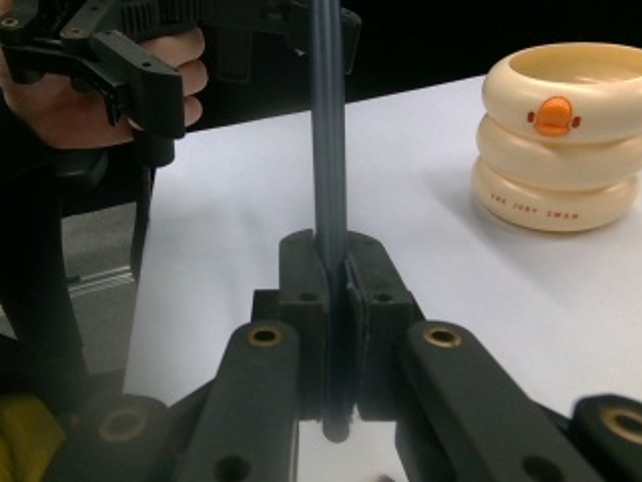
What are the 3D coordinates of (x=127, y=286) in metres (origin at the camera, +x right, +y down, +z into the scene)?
(-0.638, 0.149, 1.385)

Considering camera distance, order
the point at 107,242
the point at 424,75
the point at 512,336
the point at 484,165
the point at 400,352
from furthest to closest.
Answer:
1. the point at 107,242
2. the point at 424,75
3. the point at 484,165
4. the point at 512,336
5. the point at 400,352

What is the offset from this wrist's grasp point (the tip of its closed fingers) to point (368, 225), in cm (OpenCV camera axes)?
(3.4, -2.0, 21.6)

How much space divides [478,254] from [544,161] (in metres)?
0.07

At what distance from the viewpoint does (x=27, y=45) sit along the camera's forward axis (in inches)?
5.94

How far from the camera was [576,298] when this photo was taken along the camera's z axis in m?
0.25

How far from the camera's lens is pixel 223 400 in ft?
0.18

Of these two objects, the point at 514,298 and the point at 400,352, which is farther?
the point at 514,298

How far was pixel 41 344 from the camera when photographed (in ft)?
1.48

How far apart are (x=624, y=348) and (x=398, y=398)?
0.658ft

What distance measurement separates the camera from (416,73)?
0.85 metres

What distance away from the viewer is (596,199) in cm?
27.8

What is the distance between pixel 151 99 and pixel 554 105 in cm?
21.4

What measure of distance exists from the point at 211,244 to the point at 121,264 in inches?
51.90

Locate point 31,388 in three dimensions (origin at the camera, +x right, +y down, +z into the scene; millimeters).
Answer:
(-231, 118, 327)

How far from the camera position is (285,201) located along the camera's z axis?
14.44 inches

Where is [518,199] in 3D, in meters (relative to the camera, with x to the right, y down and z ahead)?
(0.127, -0.027, 0.290)

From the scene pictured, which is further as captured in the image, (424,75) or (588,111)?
(424,75)

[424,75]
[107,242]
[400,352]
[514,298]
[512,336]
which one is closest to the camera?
[400,352]

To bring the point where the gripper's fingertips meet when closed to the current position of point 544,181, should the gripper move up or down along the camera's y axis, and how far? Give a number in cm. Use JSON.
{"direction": "up", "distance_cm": 4.4}

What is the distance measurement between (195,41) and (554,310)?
0.787ft

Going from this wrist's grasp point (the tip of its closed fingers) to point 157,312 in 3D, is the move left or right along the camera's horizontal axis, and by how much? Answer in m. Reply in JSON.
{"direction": "left", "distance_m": 0.107}

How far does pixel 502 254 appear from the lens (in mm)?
288

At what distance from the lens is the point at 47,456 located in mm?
274

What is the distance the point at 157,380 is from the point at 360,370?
190 mm

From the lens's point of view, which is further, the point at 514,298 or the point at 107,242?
the point at 107,242

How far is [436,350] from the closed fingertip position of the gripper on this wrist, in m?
0.05
